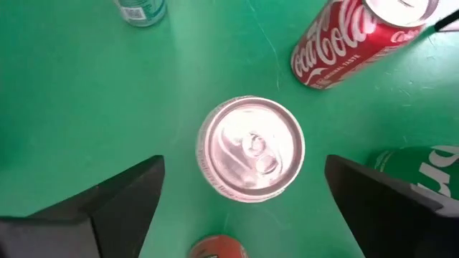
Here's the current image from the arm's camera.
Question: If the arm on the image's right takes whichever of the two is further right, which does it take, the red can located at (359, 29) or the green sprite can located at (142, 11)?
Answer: the red can

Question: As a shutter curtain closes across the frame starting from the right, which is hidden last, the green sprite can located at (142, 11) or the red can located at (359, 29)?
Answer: the green sprite can

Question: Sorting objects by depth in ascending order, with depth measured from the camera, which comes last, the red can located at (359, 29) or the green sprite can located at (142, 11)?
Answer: the green sprite can

